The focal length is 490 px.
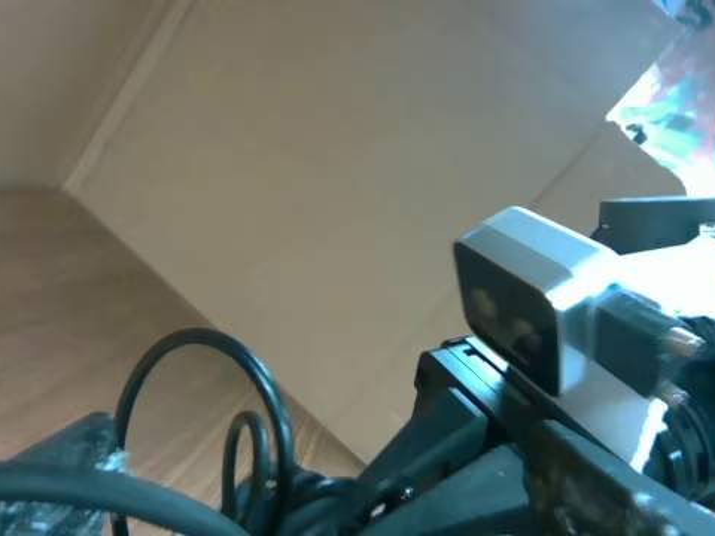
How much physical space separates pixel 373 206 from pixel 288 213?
144 millimetres

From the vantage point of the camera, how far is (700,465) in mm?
189

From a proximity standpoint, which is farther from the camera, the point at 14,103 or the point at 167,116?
the point at 167,116

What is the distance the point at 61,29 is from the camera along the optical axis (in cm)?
63.5

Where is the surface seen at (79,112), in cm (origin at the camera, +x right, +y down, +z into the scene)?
(-46.3, -26.0, 77.2)

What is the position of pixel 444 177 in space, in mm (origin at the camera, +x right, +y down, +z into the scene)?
(133, -139, 756)

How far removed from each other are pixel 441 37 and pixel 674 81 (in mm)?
1775

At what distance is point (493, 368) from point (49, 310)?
634 mm

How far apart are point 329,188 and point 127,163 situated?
1.238ft

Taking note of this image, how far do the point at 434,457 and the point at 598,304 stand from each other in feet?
0.230

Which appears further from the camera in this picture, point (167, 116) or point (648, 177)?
point (167, 116)

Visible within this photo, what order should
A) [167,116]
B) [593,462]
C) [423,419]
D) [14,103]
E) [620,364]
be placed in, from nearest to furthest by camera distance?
1. [593,462]
2. [620,364]
3. [423,419]
4. [14,103]
5. [167,116]

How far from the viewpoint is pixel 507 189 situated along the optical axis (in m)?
0.742

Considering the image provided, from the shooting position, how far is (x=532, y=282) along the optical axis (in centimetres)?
12.7

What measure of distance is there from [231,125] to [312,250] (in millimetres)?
250

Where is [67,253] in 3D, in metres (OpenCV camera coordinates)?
(-0.458, -0.022, 0.732)

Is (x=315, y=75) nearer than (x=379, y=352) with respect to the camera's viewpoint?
Yes

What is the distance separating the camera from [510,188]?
74.1 centimetres

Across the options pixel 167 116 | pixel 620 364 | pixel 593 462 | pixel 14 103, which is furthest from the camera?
pixel 167 116

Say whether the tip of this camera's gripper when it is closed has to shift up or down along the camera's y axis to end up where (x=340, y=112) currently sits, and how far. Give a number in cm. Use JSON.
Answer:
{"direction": "up", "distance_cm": 28.1}

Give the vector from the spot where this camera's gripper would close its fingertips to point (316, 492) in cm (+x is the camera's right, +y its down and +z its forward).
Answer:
(-0.6, 3.5, 5.3)

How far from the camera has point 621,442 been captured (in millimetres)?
148

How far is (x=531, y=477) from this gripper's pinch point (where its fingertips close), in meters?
0.041

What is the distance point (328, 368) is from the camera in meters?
0.841

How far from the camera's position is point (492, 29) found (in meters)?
0.713

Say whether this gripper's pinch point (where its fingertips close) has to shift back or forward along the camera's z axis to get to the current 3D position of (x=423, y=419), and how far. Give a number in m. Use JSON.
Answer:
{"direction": "forward", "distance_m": 0.071}

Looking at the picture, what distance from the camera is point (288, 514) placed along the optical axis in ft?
0.483
